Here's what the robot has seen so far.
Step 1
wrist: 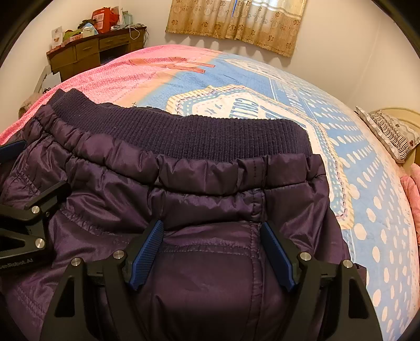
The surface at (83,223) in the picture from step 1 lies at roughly 105 mm from the camera.
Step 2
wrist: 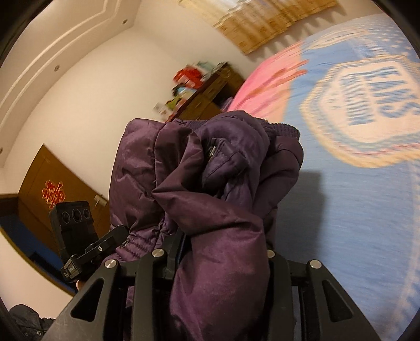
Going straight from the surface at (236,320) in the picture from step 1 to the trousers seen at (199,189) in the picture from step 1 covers 90 mm.
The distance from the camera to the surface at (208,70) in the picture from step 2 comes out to 1948 mm.
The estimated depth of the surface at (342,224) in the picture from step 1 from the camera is 162 mm.
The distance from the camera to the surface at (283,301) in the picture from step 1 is 60 mm.
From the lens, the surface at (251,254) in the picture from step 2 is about 63 mm away.
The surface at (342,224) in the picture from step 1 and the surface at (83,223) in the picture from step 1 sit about 296 mm from each other.
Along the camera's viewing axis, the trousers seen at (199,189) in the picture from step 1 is 116 mm out.
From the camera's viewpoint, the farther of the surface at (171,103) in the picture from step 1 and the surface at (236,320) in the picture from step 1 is the surface at (171,103) in the picture from step 1.
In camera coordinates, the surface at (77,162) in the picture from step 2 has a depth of 1387 mm.
